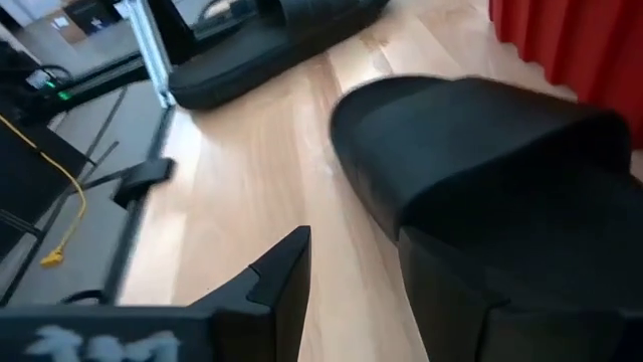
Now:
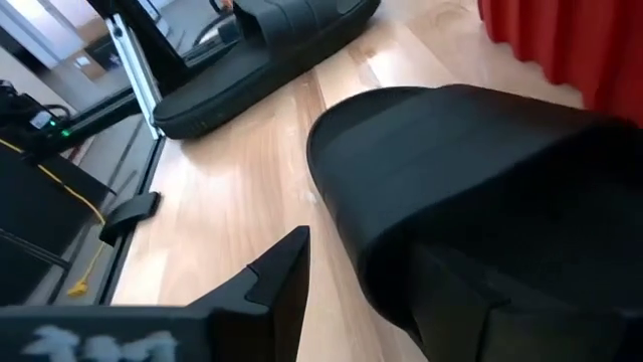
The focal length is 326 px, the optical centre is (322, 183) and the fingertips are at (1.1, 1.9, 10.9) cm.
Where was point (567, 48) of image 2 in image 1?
[568, 53]
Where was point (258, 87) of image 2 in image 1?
[273, 65]
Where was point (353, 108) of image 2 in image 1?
[373, 91]
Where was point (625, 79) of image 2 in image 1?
[616, 83]
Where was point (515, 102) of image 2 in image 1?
[524, 94]
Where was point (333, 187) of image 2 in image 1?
[366, 158]
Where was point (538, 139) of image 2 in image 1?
[541, 126]
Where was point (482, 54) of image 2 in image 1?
[489, 52]
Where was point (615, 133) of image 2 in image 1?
[608, 125]
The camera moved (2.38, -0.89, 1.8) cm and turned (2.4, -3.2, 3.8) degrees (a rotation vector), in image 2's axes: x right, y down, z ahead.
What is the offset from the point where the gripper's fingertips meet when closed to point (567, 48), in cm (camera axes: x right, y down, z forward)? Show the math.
Same point in image 1: (568, 53)
Lens distortion: small, but there's too little parallax to triangulate reliably
Depth ≈ 16.4 cm
Right of the camera ≈ 12.5 cm
Down from the camera ≈ -6.9 cm
Offset = (right, down, depth) − fingertips = (12.5, -6.9, 16.4) − (1.1, 1.9, 10.9) = (11.4, -8.8, 5.5) cm
If I closed now, would that point be between the fingertips? no
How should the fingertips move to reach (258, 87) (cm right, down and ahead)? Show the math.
Same point in image 1: (273, 65)
Lens distortion: small
With the camera's turn undone = (273, 65) rotated by (-2.4, 3.2, -3.8) degrees = (285, 84)
Shift in x = 285 − 258 = 27 px
Pixels from centre = 285 − 322 = -37 px
Depth = (focal length × move right − pixels from centre × move ahead) / shift = (326 × 2.38 − (-37) × 1.8) / 27 = (775.88 − (-66.6)) / 27 = 842.48 / 27 = 31.2 cm
Right of the camera = (x − centre x) × depth / focal length = (258 − 322) × 31.2 / 326 = -6.1 cm
Down from the camera = (y − centre y) × depth / focal length = (87 − 183) × 31.2 / 326 = -9.2 cm
Offset = (right, down, depth) − fingertips = (-6.1, -9.2, 31.2) − (1.1, 1.9, 10.9) = (-7.2, -11.1, 20.3) cm
If I closed now, would that point be between the fingertips? no
